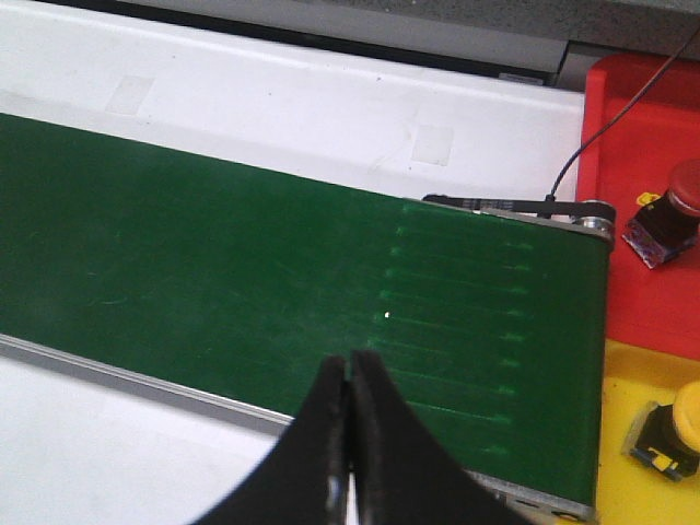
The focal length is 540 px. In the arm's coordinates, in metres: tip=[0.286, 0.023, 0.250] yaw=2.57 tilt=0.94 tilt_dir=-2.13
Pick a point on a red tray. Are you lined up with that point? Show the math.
Red tray: at (652, 303)
Where the gripper would land if lowered vertically: (368, 508)
Offset right in the image ≈ 0.197 m
Offset up in the image ≈ 0.132 m
Image right, in the arm's axes = (cos(yaw), sin(yaw)) = (cos(2.57), sin(2.57)) = (-0.841, 0.541)
Image up, in the arm's axes = (-sin(yaw), cos(yaw)) = (-0.541, -0.841)
Move = offset right × image right + offset up × image up = 0.197 × (-0.841, 0.541) + 0.132 × (-0.541, -0.841) = (-0.237, -0.004) m
New position = tip + move = (0.286, 0.023) + (-0.237, -0.004) = (0.049, 0.019) m
Distance to move = √((-0.237)² + (-0.004)²) = 0.237 m
Lined up (within 0.02 m)? 0.237 ≥ 0.02, so no
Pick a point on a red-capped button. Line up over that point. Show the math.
Red-capped button: at (684, 185)
Where the gripper would land if lowered vertically: (368, 508)
Offset right in the image ≈ 0.197 m
Offset up in the image ≈ 0.174 m
Image right, in the arm's axes = (cos(yaw), sin(yaw)) = (cos(2.57), sin(2.57)) = (-0.841, 0.541)
Image up, in the arm's axes = (-sin(yaw), cos(yaw)) = (-0.541, -0.841)
Move = offset right × image right + offset up × image up = 0.197 × (-0.841, 0.541) + 0.174 × (-0.541, -0.841) = (-0.260, -0.040) m
New position = tip + move = (0.286, 0.023) + (-0.260, -0.040) = (0.026, -0.017) m
Distance to move = √((-0.260)² + (-0.040)²) = 0.263 m
Lined up already (within 0.02 m)? 0.263 ≥ 0.02, so no
